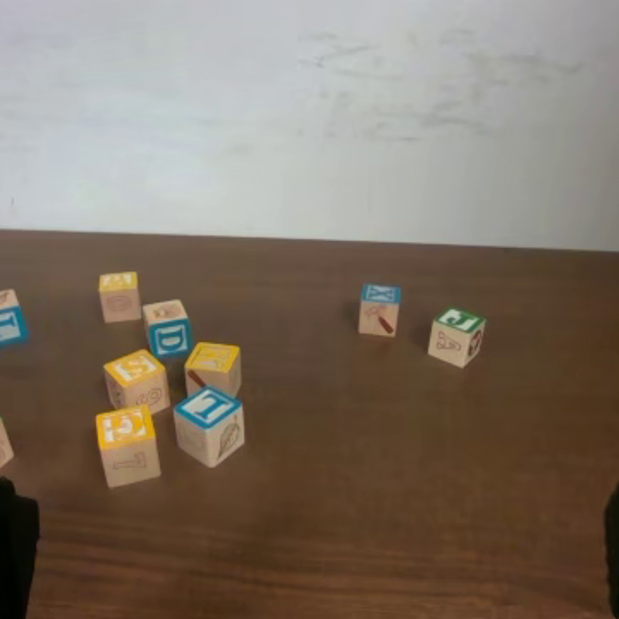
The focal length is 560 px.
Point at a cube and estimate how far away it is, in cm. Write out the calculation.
Position in the image: (122, 427)
Edge pixels: (120, 409), (135, 480)
Size in the image = sqrt((135 - 120)**2 + (480 - 409)**2) = 73 px
Real size ~ 4.1 cm
Depth = focal length * real size / size in the image = 560 * 4.1 / 73 = 31.5 cm
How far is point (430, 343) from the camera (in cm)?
42.7
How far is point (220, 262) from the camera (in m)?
0.577
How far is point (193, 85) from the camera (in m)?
0.552
